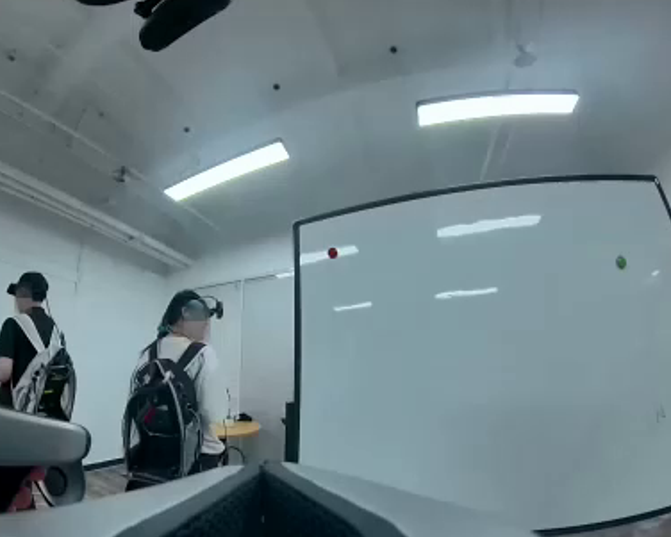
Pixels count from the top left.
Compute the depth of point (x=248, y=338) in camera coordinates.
8.9 ft
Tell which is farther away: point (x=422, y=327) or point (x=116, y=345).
point (x=116, y=345)
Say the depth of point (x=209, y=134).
8.5 ft
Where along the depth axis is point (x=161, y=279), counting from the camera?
10.4 ft
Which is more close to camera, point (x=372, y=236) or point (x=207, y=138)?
point (x=372, y=236)
